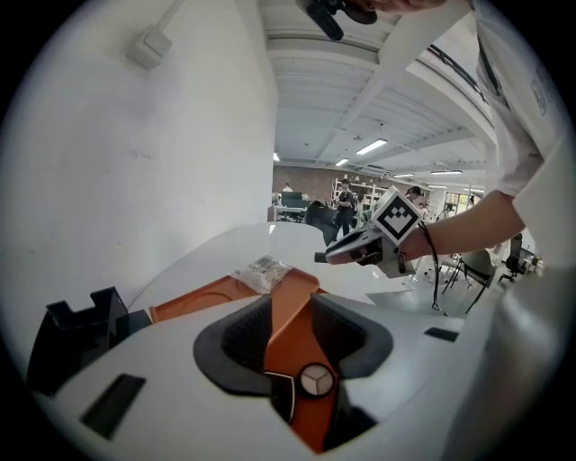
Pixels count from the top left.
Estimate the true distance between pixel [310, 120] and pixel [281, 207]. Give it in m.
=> Measured in 3D, the distance from pixel [310, 120] to pixel [281, 207] is 2.2 m.
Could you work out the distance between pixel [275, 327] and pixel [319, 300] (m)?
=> The vector from pixel [275, 327] to pixel [319, 300] has a length of 0.1 m.
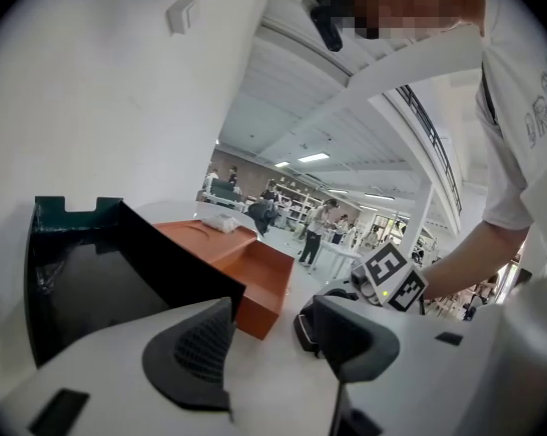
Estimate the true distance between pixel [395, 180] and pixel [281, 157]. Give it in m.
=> Measured in 3D, the distance from pixel [395, 180] to pixel [281, 157] is 3.1 m.
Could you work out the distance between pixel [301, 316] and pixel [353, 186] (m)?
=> The vector from pixel [301, 316] to pixel [353, 186] has a length of 5.0 m.
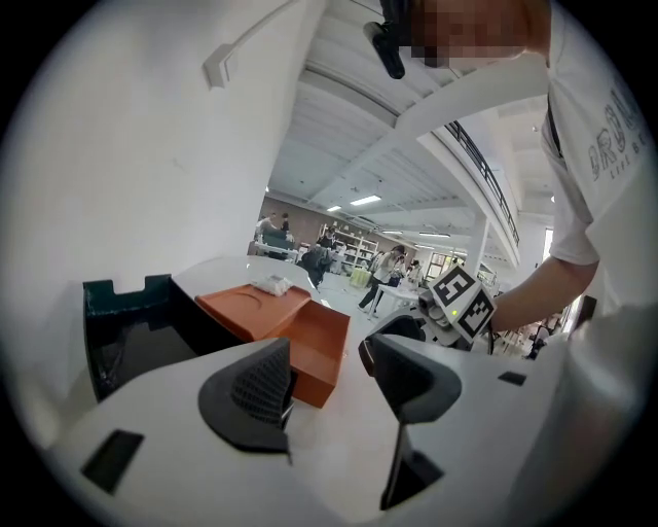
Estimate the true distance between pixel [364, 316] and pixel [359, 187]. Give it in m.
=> Measured in 3D, the distance from pixel [364, 316] to pixel [359, 187] is 2.9 m.
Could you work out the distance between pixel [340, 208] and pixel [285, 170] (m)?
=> The vector from pixel [340, 208] to pixel [285, 170] has a length of 1.9 m.
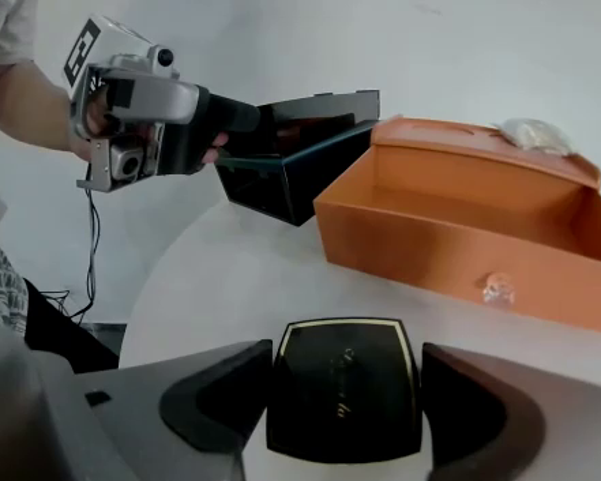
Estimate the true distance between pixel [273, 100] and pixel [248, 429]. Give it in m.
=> Measured in 3D, the distance from pixel [273, 100] to pixel [248, 429] is 0.5 m.
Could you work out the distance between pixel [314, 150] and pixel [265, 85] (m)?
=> The vector from pixel [314, 150] to pixel [265, 85] has a length of 0.3 m.
